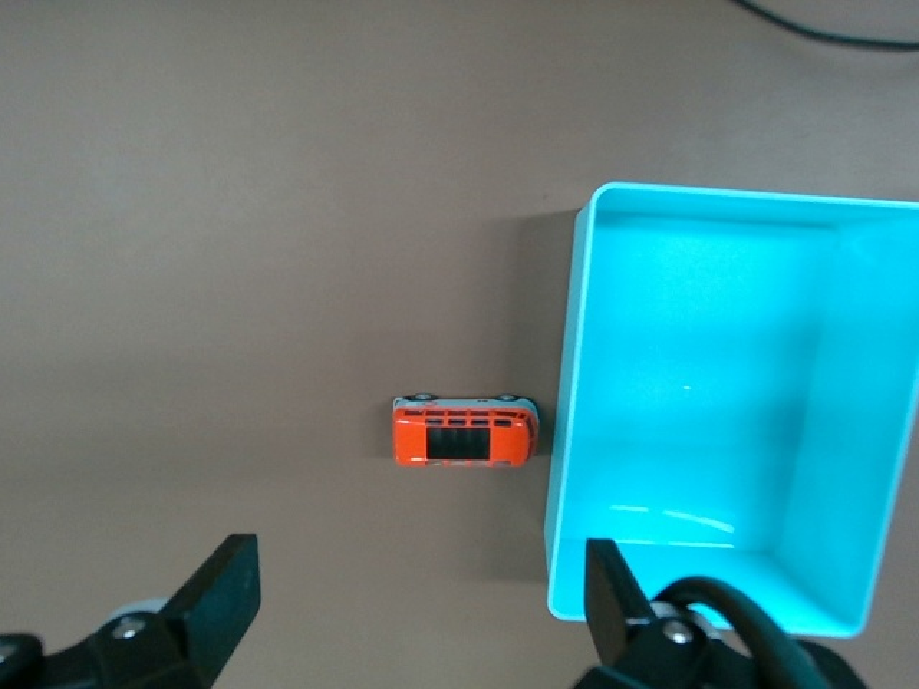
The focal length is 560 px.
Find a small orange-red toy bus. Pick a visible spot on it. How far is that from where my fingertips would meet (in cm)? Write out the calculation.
Where the fingertips would meet: pixel (426, 549), depth ≈ 16.4 cm
Small orange-red toy bus: pixel (490, 431), depth ≈ 43.5 cm
Forward = object depth - fingertip depth = 43.5 - 16.4 = 27.1 cm
Right of the fingertips ≈ 3.2 cm
Down from the fingertips ≈ 0.6 cm
Distance = sqrt(forward^2 + right^2 + down^2) = sqrt(27.1^2 + 3.2^2 + 0.6^2) = 27.3 cm
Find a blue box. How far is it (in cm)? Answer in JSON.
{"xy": [741, 358], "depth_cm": 47.5}
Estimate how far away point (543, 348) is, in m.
0.477
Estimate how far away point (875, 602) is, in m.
0.522
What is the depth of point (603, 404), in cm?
48.6
